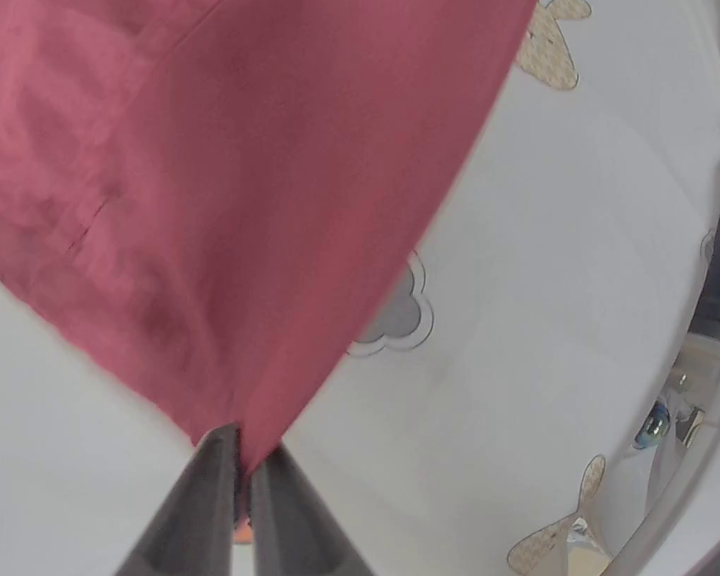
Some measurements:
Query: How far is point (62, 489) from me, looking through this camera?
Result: 12.7 cm
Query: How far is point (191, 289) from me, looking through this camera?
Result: 12.3 cm
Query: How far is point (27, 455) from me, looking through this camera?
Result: 12.1 cm
